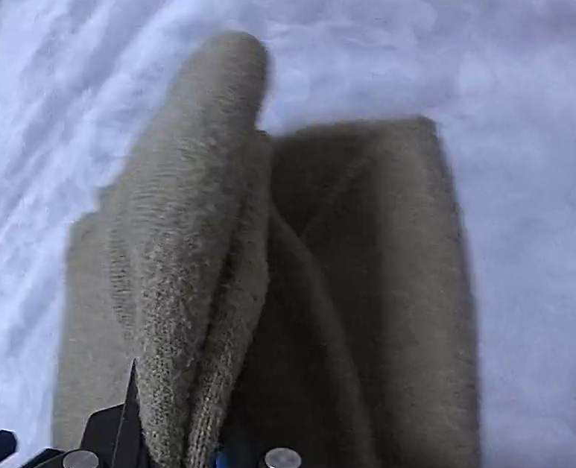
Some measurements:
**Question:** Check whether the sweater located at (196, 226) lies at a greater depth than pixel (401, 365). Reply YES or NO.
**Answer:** NO

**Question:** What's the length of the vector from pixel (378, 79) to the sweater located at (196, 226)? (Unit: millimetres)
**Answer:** 123 millimetres

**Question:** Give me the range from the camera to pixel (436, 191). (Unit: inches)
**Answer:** 6.3 inches

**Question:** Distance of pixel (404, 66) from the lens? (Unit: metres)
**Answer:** 0.179 metres

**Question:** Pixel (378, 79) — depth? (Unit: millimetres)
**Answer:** 186 millimetres

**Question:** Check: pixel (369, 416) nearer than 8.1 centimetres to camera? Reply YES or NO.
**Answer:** NO

